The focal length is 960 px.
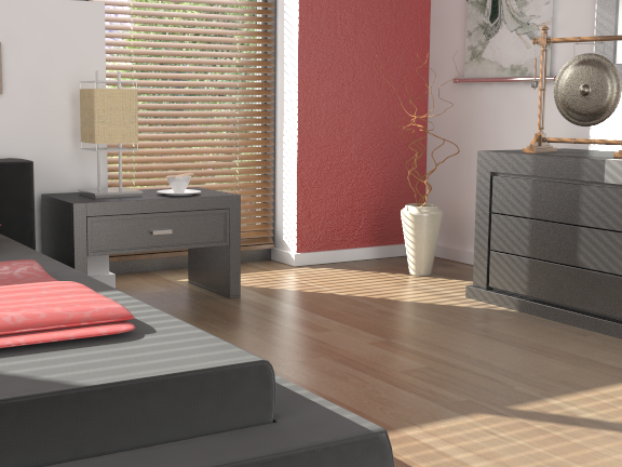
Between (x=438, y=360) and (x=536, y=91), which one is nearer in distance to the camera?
(x=438, y=360)

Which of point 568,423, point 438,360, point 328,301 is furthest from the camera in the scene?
point 328,301

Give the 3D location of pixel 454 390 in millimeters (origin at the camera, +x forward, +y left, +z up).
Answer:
(2706, -401, -441)

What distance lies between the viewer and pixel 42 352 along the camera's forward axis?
1866 millimetres

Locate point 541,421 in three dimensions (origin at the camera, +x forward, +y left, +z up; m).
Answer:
(2.46, -0.59, -0.48)

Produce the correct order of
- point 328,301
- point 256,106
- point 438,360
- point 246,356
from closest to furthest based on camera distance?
point 246,356, point 438,360, point 328,301, point 256,106

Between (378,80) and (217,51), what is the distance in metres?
0.83

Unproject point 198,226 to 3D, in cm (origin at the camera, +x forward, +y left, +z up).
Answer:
(379, 45, 3)

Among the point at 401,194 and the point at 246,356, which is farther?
the point at 401,194

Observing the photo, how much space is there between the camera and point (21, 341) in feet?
6.15

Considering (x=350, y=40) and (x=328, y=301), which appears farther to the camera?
(x=350, y=40)

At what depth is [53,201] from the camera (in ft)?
12.1

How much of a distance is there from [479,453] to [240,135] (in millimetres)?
2712

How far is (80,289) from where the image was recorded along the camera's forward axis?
2247 mm

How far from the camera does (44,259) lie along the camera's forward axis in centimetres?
294

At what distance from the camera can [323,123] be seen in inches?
184

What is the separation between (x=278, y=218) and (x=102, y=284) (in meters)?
2.30

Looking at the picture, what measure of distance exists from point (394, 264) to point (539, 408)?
2239mm

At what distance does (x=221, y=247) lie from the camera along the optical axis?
393 cm

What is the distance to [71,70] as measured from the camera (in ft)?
12.7

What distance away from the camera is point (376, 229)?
16.2ft

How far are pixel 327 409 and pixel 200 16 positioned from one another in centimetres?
291

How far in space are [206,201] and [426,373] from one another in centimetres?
131
